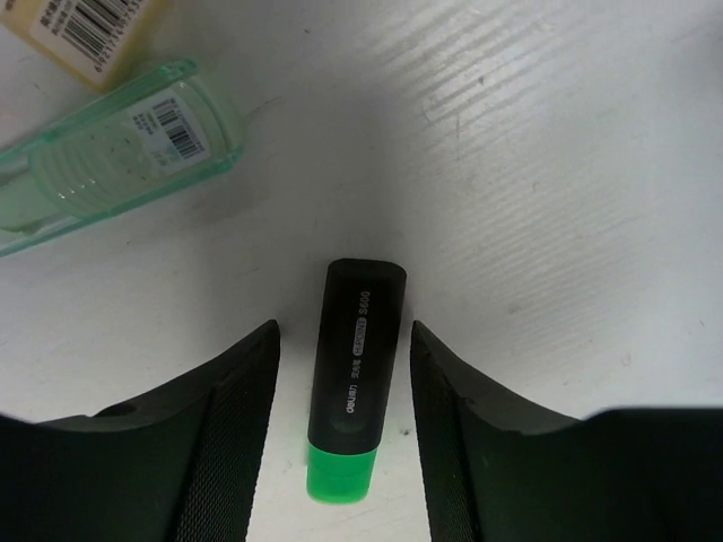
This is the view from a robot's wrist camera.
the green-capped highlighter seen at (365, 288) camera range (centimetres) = 13.2
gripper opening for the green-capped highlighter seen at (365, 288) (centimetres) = 2.5
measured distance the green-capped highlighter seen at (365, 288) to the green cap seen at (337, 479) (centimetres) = 8.3
